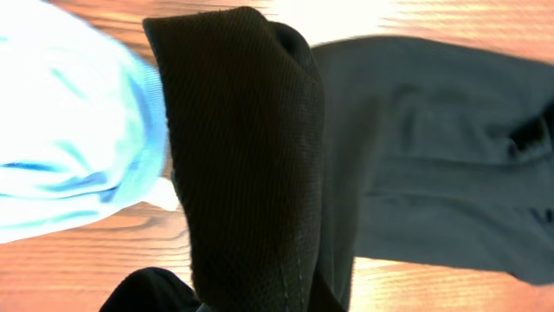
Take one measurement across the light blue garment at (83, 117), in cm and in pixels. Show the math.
Real span: about 15.6 cm
Edge pixels: (83, 22), (83, 224)
Span in pixels = 224 - 22 = 202 px
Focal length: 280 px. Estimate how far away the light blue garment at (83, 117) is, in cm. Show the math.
Distance from the camera = focal length * real span / span in pixels = 280 * 15.6 / 202 = 21.6 cm
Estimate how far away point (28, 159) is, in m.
0.211
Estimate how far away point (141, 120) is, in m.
0.210
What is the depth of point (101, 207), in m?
0.228
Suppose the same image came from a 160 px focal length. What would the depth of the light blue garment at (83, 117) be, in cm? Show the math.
Distance from the camera = focal length * real span / span in pixels = 160 * 15.6 / 202 = 12.4 cm
